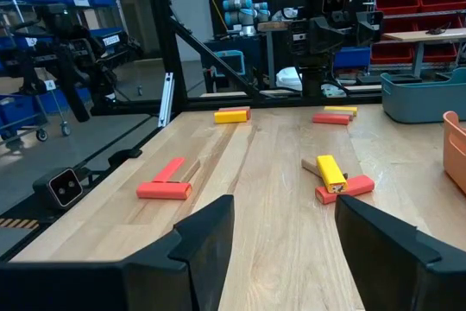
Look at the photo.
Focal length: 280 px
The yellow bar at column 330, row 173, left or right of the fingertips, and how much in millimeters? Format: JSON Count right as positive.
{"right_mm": 78}
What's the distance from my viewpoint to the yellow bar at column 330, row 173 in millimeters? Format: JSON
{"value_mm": 364}
